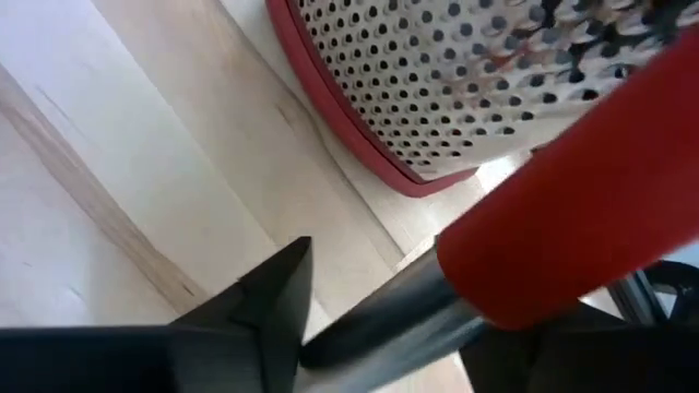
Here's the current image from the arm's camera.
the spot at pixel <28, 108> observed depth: 148 millimetres
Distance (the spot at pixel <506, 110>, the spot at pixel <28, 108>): 191 millimetres
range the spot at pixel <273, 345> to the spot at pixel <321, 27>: 137 millimetres
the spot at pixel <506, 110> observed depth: 125 millimetres
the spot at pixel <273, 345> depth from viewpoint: 69 millimetres
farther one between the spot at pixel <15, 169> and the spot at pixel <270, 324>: the spot at pixel <15, 169>
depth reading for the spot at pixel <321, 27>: 158 millimetres
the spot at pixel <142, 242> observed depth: 161 millimetres
